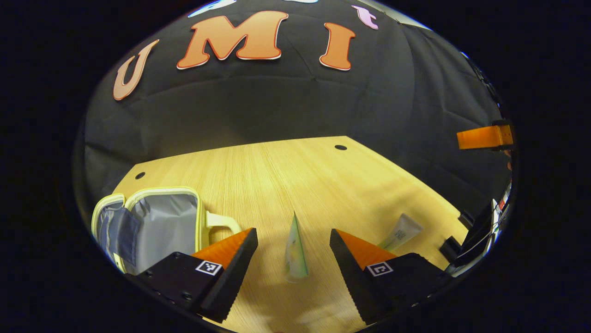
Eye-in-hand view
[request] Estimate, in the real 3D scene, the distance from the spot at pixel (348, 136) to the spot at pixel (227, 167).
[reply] approx 59.2 centimetres
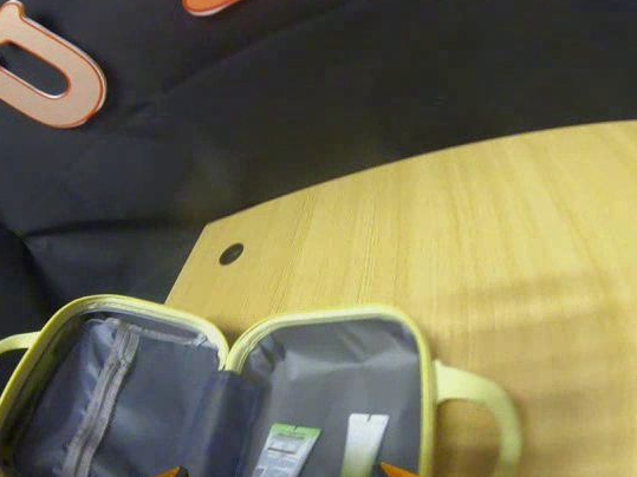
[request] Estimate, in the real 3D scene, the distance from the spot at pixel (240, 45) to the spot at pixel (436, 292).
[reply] approx 42.7 centimetres
